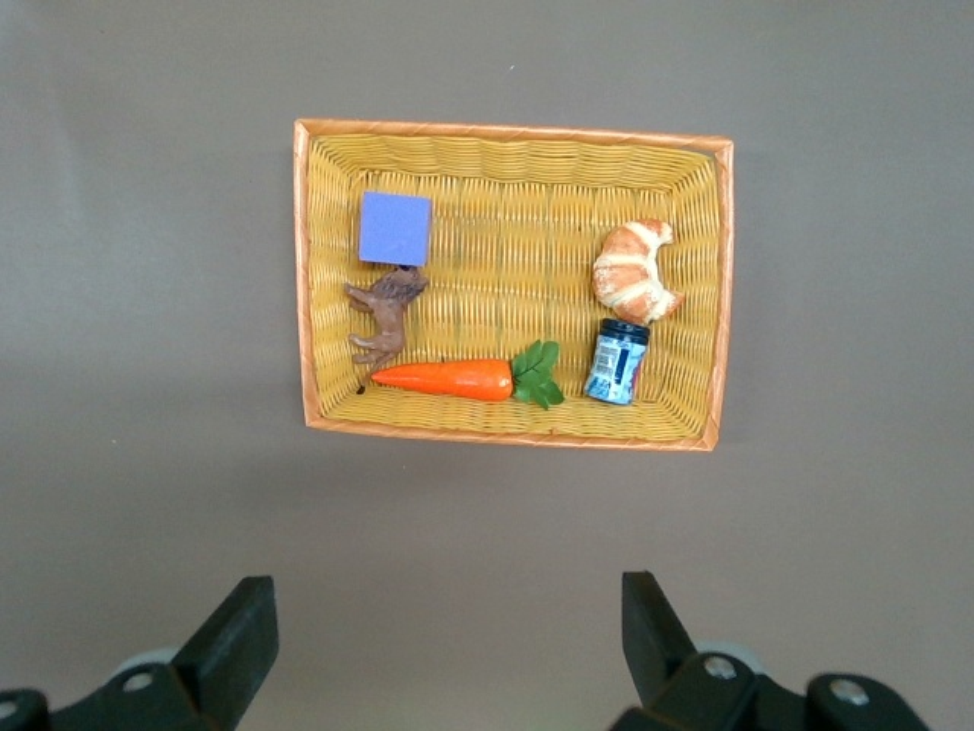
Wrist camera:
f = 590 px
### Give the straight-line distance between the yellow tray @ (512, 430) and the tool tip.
40.2 centimetres

